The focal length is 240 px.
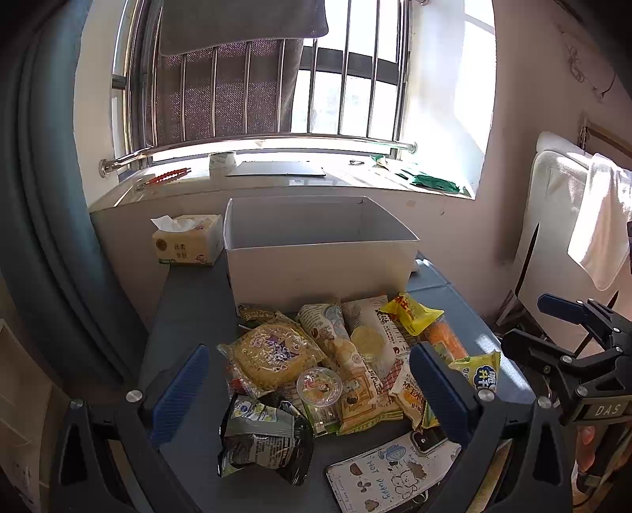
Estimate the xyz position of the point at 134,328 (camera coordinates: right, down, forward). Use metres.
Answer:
(-0.564, 0.175, 0.615)

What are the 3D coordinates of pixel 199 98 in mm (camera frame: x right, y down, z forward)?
(-424, -668, 673)

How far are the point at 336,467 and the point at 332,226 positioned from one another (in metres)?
0.445

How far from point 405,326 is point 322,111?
2.886 feet

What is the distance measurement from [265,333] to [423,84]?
45.01 inches

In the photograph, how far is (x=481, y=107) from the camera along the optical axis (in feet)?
1.658

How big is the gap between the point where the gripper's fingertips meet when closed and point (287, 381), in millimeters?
130

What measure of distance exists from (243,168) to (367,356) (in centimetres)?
64.3

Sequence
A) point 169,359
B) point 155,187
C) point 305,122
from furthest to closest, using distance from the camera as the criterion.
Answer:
point 305,122 → point 155,187 → point 169,359

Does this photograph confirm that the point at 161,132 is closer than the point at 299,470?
No

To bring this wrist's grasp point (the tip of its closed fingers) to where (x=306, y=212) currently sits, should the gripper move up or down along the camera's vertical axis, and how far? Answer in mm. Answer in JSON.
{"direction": "up", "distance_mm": 159}

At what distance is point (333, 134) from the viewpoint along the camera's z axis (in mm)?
864

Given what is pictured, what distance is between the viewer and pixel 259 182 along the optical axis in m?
0.555

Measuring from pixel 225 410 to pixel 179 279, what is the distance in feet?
0.931

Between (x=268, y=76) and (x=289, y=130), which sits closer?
(x=268, y=76)

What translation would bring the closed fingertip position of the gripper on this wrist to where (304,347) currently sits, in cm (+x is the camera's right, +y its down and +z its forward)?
(-0.7, 4.5, 12.6)

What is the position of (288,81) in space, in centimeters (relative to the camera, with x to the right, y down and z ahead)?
(-8.6, -73.3, 70.9)

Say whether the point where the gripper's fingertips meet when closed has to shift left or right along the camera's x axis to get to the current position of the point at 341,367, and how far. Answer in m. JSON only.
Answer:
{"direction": "right", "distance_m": 0.032}

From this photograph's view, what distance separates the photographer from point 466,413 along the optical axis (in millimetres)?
58

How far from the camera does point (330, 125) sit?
849 millimetres

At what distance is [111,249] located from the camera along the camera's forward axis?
0.501m

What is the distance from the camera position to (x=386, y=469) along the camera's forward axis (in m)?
0.177

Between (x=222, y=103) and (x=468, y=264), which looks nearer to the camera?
(x=222, y=103)

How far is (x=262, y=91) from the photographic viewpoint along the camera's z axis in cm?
71.6

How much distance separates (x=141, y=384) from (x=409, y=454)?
334 millimetres

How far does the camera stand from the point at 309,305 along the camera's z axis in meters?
0.312

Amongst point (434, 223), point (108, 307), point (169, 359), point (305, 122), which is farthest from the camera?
point (305, 122)
